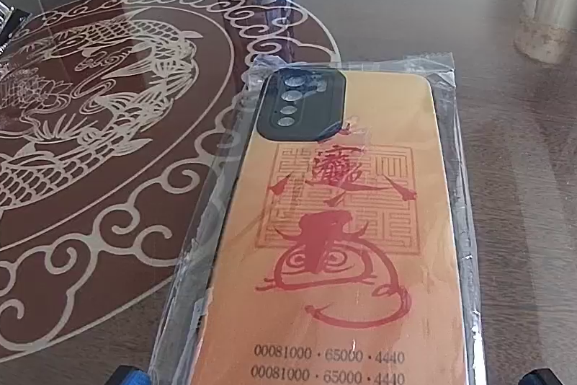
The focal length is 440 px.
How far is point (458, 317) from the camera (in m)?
0.106
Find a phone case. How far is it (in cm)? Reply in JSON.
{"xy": [329, 351], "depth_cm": 10.2}
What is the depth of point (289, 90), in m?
0.165
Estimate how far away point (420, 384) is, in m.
0.097
